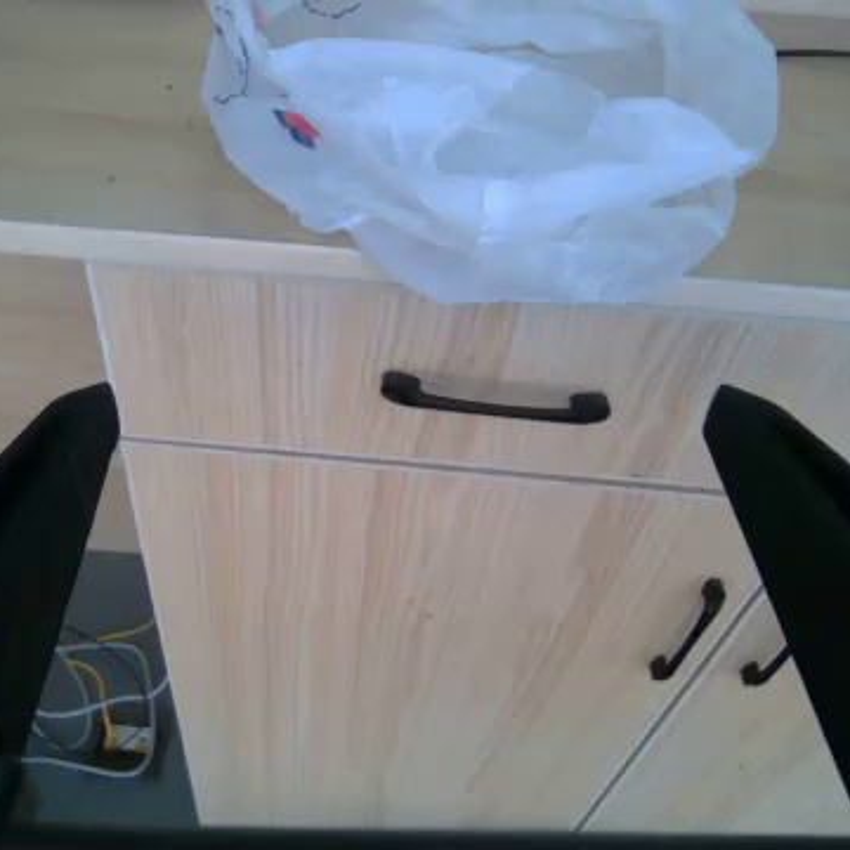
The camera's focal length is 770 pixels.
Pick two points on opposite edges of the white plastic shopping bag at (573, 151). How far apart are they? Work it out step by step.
Real size ~ 24.2 cm
Endpoints: (227, 151), (766, 151)
Size in the image = 766 - 227 = 539 px
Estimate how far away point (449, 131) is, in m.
0.303
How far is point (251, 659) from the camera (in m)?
0.658
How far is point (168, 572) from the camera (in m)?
0.578
